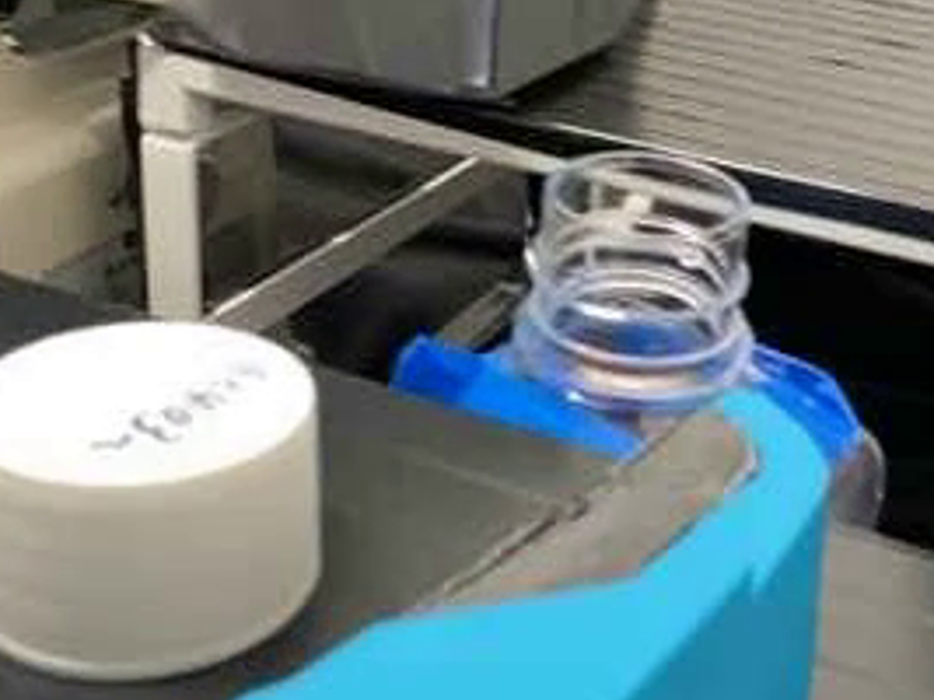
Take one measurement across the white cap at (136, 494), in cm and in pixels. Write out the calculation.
Physical size ≈ 4.2 cm
Opposite edges: (136, 323), (136, 677)
Apparent size = 677 - 323 = 354 px
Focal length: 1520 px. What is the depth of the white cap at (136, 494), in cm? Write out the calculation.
Distance = focal length * physical size / apparent size = 1520 * 4.2 / 354 = 18.0 cm
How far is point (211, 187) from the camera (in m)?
0.42
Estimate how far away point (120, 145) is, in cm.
43.3
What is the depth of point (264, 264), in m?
0.48
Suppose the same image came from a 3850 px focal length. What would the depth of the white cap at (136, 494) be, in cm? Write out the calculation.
Distance = focal length * physical size / apparent size = 3850 * 4.2 / 354 = 45.7 cm
